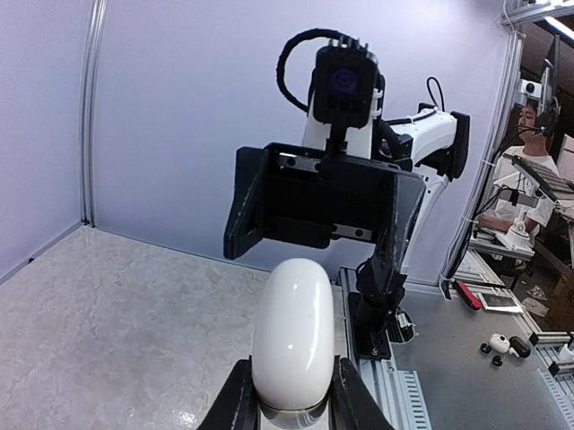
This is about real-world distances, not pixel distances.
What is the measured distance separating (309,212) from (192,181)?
0.594 meters

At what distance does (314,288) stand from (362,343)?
0.520 meters

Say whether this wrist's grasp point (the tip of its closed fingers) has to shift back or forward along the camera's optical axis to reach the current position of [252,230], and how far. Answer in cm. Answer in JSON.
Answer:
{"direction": "forward", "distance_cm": 10.9}

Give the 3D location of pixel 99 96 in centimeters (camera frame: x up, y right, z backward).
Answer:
(31.3, -49.5, -68.9)

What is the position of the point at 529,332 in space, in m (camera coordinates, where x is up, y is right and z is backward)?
(-0.308, 0.635, -0.623)

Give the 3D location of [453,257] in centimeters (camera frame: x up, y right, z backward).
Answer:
(-11.1, 43.7, -75.6)

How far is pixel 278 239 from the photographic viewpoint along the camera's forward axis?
230 millimetres

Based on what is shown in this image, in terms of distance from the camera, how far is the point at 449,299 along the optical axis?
73.6 cm

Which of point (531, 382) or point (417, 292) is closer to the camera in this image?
point (531, 382)

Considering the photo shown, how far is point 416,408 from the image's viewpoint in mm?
419

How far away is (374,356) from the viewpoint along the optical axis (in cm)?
51.6

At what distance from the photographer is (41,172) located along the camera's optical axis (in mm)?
589

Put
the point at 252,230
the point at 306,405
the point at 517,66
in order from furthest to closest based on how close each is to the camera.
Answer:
the point at 517,66, the point at 252,230, the point at 306,405

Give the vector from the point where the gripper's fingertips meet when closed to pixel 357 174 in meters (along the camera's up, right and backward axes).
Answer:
(0.078, 0.044, -0.108)

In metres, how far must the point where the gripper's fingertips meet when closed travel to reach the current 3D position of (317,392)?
0.027

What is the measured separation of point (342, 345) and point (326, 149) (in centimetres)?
44.4

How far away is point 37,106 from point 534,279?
4.203m

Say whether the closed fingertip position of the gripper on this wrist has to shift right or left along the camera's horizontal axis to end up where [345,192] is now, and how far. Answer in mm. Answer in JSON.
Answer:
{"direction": "right", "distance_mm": 37}

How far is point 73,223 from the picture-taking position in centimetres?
74.9

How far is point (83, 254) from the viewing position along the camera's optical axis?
0.627 meters

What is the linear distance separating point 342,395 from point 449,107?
2.399 feet

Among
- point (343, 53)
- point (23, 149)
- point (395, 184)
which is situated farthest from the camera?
point (23, 149)

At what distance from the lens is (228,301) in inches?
24.04

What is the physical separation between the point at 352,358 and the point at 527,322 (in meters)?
0.572

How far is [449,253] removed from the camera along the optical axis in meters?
0.761

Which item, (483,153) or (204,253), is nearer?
(483,153)

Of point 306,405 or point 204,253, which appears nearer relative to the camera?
point 306,405
